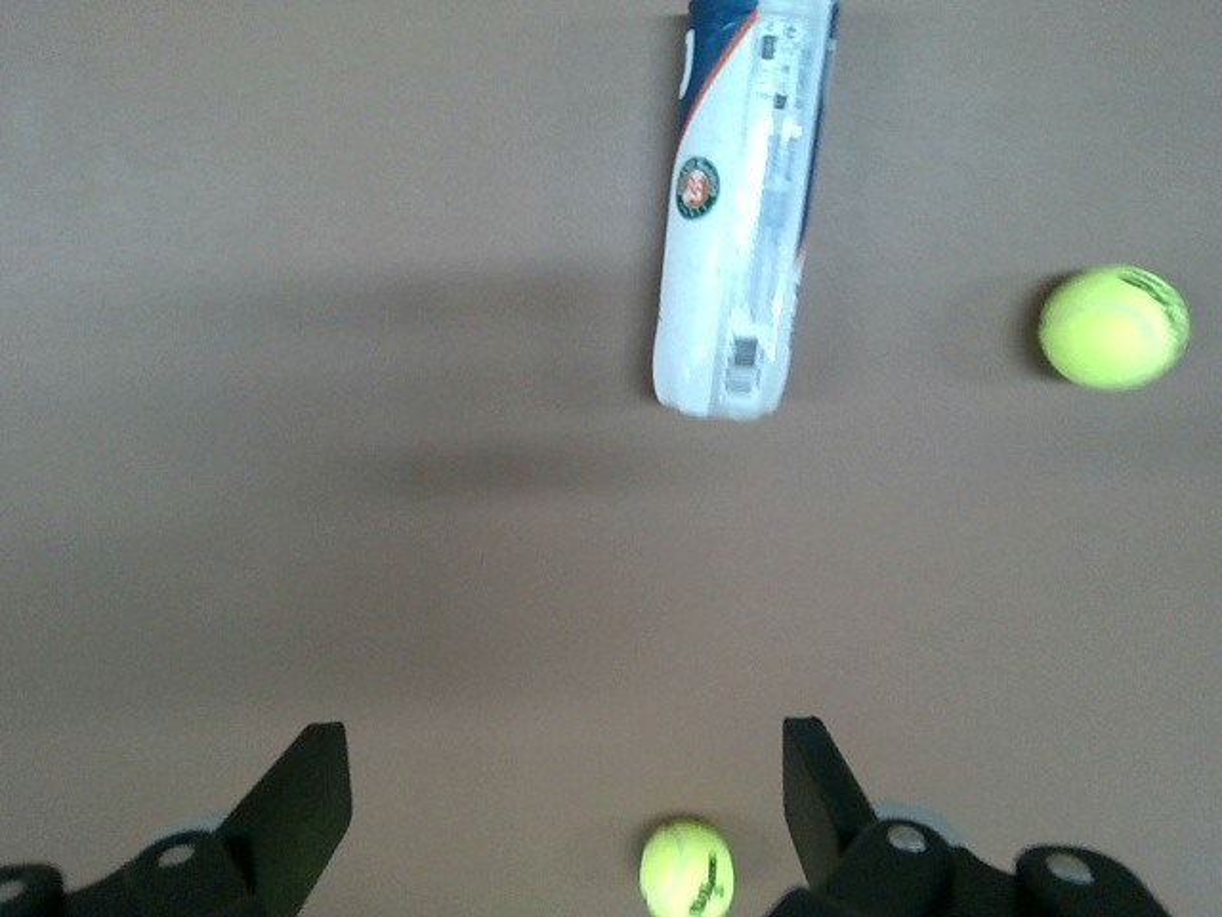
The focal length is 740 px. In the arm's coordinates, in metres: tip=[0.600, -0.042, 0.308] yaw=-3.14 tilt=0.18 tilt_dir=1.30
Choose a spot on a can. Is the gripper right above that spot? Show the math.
Can: pixel (737, 249)
Going straight down, the gripper lands at: (616, 415)
Error right in the picture ~ 0.063 m
Error up in the picture ~ 0.100 m
Picture right, in the arm's axes = (cos(yaw), sin(yaw)) = (cos(-3.14), sin(-3.14)) = (-1.000, -0.002)
Picture up, in the arm's axes = (-sin(yaw), cos(yaw)) = (0.002, -1.000)
Move = error right * picture right + error up * picture up = 0.063 * (-1.000, -0.002) + 0.100 * (0.002, -1.000) = (-0.063, -0.100) m
Goal = tip + move = (0.600, -0.042) + (-0.063, -0.100) = (0.537, -0.142) m
Distance to move = sqrt((-0.063)**2 + (-0.100)**2) = 0.118 m
Lined up (within 0.02 m)? 0.118 >= 0.02, so no
